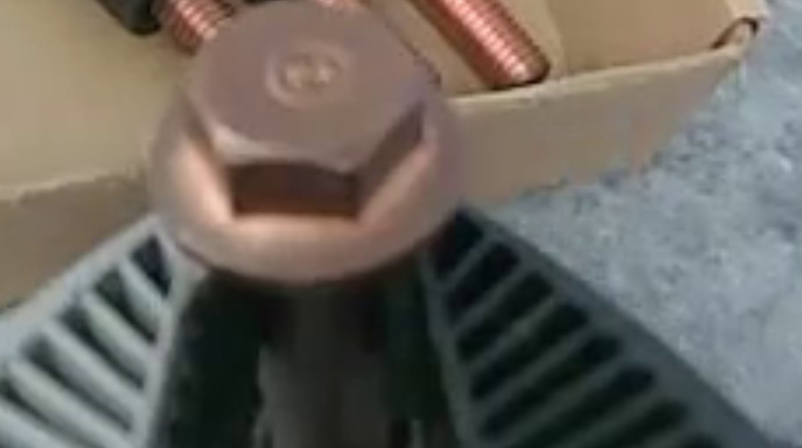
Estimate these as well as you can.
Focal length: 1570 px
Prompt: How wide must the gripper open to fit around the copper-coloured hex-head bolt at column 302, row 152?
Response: Approx. 2.2 cm.

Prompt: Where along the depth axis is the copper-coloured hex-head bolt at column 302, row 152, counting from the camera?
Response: Approx. 10.9 cm.

